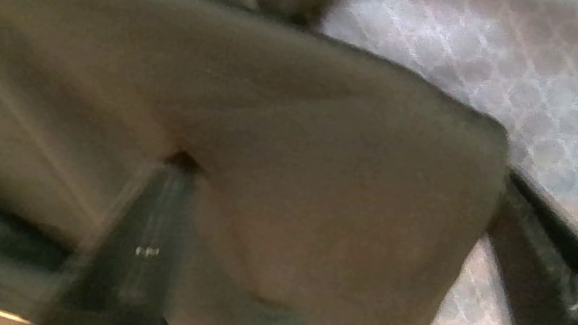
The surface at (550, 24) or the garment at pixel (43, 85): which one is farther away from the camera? The garment at pixel (43, 85), by depth.
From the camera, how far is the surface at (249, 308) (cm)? Its depth is about 15.1 centimetres.
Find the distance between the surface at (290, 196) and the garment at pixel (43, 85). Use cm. Around 7.2 centimetres, point to point.
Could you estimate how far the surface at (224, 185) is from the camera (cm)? Maybe 12.5 centimetres.
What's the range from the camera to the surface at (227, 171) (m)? It's about 0.123 metres away.
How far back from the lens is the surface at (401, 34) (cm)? Roughly 11.4 centimetres from the viewpoint.
